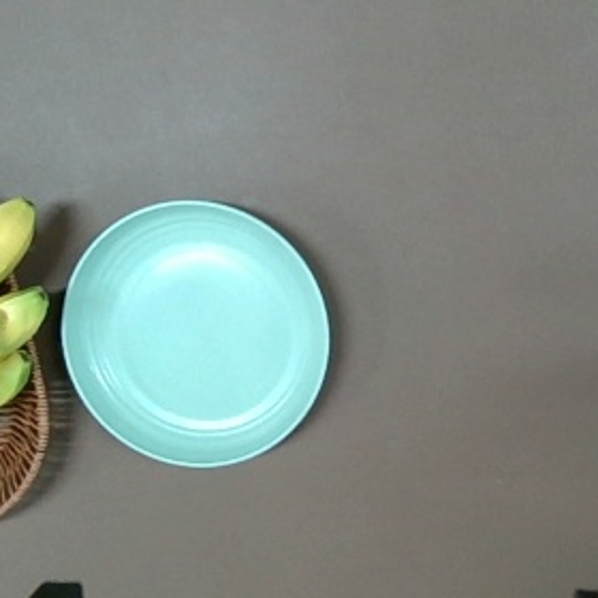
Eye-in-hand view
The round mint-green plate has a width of 19.9 centimetres.
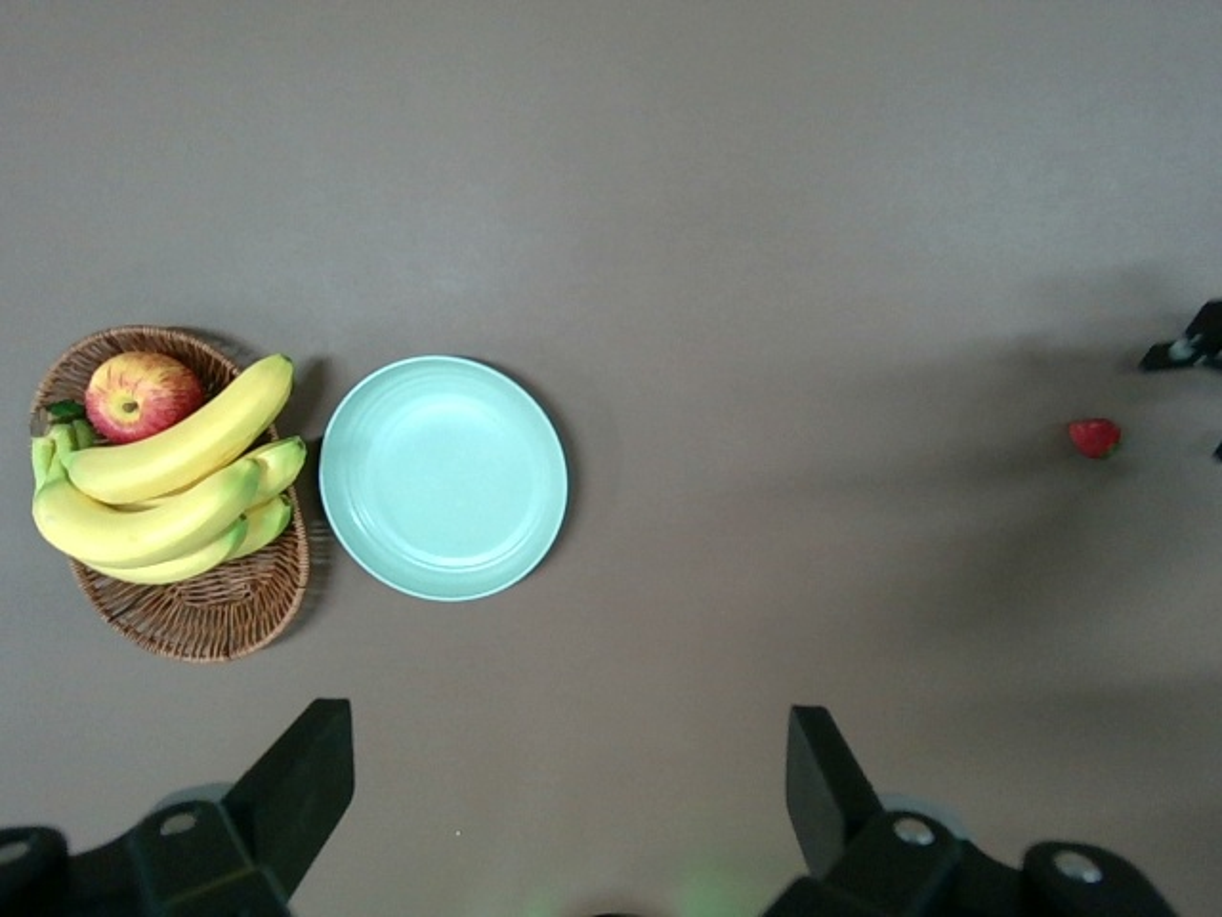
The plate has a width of 19.8 centimetres.
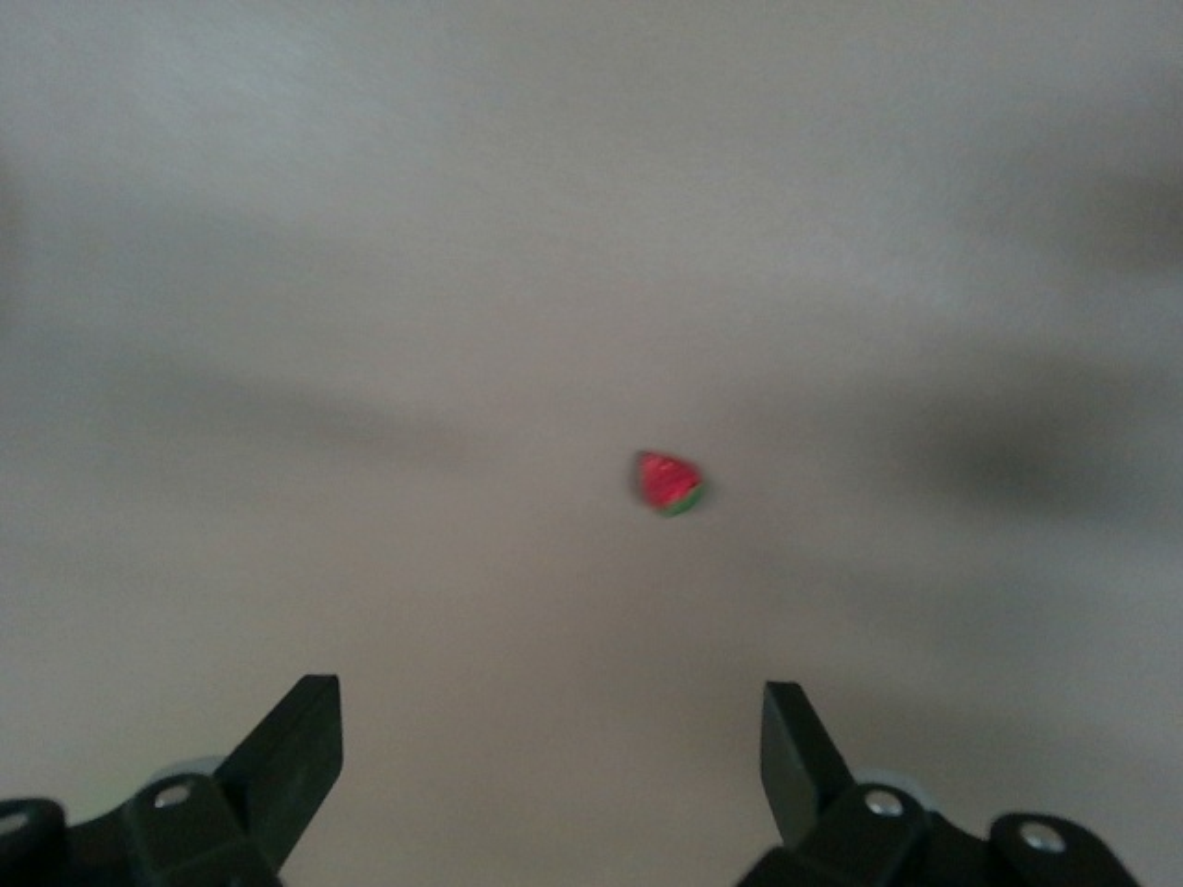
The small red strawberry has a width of 4.0 centimetres.
